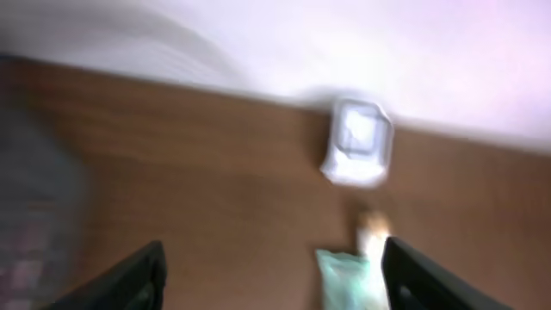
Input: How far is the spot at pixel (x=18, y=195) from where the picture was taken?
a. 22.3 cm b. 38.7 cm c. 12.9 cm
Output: b
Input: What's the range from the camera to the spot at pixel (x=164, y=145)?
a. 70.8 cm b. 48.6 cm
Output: b
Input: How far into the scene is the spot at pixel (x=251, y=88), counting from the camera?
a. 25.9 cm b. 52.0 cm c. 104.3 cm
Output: b
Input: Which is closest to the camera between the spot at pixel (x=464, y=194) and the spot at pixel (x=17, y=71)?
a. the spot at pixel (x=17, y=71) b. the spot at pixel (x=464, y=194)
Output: a
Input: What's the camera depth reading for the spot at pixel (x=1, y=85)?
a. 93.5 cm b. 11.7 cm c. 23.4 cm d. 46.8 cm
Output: d
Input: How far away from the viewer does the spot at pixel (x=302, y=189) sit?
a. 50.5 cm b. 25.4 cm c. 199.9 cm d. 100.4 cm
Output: a
